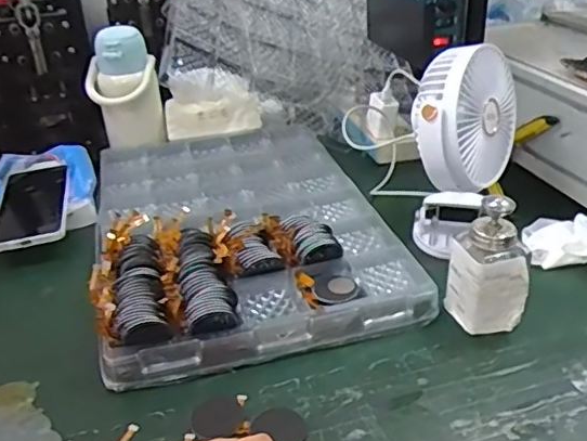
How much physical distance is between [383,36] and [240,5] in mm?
210

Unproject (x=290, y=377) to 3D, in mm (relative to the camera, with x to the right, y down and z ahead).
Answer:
(-2, 129, 498)

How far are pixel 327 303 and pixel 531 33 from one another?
0.615 m

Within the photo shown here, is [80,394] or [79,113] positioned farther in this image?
[79,113]

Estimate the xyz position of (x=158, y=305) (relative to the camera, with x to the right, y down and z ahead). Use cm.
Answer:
(-11.2, 7.0, 50.4)

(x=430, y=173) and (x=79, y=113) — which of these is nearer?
(x=430, y=173)

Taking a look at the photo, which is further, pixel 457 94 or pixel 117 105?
pixel 117 105

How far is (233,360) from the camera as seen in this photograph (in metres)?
0.505

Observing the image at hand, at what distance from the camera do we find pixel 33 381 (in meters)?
0.502

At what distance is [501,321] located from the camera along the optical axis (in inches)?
20.73

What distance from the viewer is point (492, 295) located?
51.6 cm

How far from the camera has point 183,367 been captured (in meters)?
0.497

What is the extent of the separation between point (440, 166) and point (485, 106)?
77mm

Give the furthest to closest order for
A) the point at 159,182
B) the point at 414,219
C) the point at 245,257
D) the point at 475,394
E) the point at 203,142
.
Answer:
the point at 203,142 → the point at 159,182 → the point at 414,219 → the point at 245,257 → the point at 475,394

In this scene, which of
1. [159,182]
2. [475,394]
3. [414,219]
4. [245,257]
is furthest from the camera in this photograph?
[159,182]

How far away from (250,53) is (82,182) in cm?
28.2

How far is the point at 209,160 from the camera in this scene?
2.673 feet

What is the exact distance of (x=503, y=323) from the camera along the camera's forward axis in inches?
20.75

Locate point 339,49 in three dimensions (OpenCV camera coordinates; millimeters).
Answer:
(69, -256, 903)

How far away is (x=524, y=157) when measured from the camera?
78.1 centimetres

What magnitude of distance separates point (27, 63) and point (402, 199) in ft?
1.682

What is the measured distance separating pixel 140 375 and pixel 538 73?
1.752 feet

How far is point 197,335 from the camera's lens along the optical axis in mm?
504
